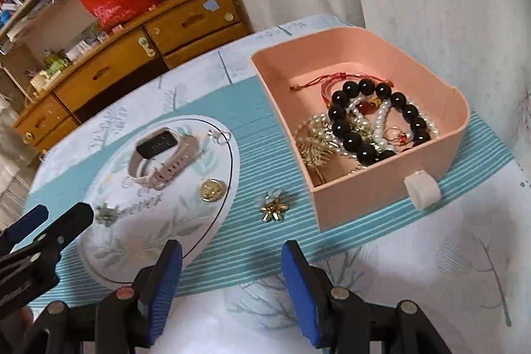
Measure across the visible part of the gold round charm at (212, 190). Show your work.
True span ≈ 2.1 cm
Opposite edges: (199, 190), (225, 190)
Span in the image = 225 − 199 = 26 px
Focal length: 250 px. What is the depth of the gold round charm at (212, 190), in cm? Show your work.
Depth = focal length × true span ÷ span in the image = 250 × 2.1 ÷ 26 = 20.2 cm
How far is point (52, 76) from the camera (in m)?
0.847
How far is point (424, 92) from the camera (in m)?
0.143
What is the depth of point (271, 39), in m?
0.336
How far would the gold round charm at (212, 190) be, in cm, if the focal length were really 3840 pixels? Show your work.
Depth = focal length × true span ÷ span in the image = 3840 × 2.1 ÷ 26 = 310.2 cm
